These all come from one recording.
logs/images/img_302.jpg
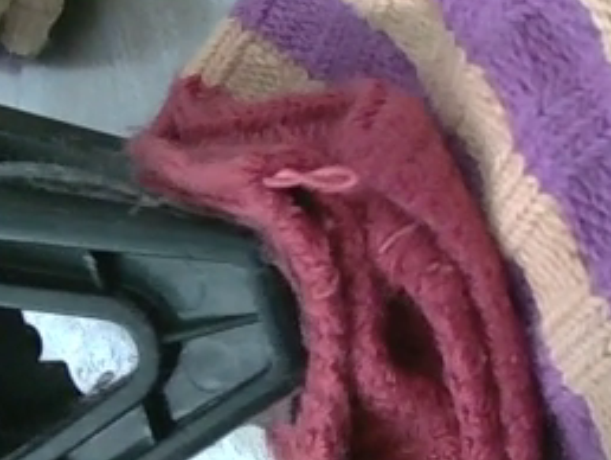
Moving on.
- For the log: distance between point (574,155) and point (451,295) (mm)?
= 17
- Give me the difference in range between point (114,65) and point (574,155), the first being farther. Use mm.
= 96
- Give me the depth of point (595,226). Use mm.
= 77
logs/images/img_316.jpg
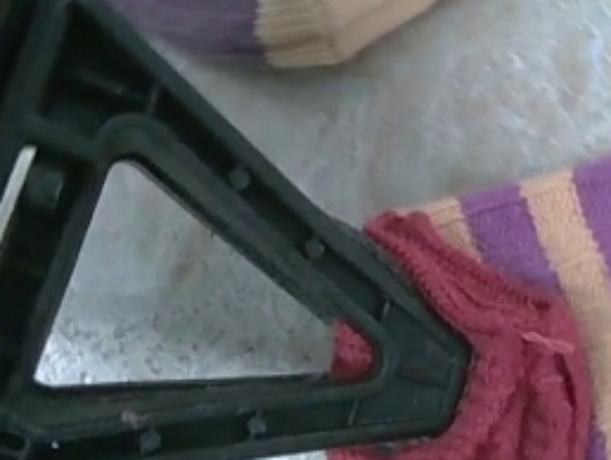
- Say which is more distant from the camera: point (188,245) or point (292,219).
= point (188,245)
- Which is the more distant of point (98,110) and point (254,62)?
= point (254,62)
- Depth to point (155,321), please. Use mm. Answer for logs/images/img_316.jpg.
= 194
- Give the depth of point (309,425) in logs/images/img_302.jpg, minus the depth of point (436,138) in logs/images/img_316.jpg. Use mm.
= -88
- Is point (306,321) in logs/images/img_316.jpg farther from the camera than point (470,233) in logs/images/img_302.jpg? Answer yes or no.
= yes
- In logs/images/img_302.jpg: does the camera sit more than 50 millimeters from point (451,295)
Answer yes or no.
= yes
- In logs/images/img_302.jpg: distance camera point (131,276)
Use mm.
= 86
